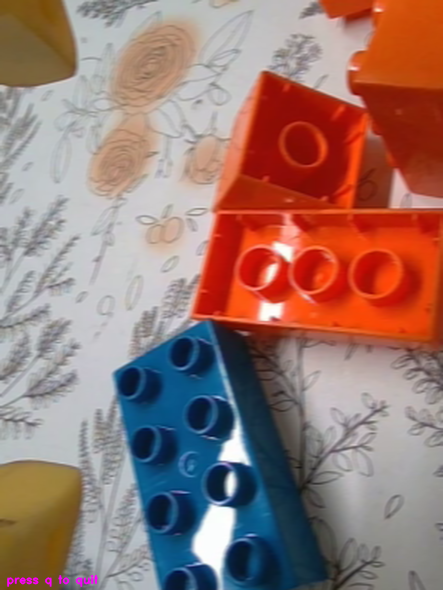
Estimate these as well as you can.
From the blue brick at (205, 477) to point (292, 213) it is 6.7 cm.
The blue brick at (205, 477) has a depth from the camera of 12.8 cm.
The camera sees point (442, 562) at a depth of 12.0 cm.
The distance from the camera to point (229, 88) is 19.6 cm.
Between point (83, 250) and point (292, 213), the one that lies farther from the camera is point (83, 250).
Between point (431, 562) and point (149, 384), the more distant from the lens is point (149, 384).
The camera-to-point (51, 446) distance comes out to 18.5 cm.
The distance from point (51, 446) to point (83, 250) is 6.5 cm.
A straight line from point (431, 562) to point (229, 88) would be 15.3 cm long.
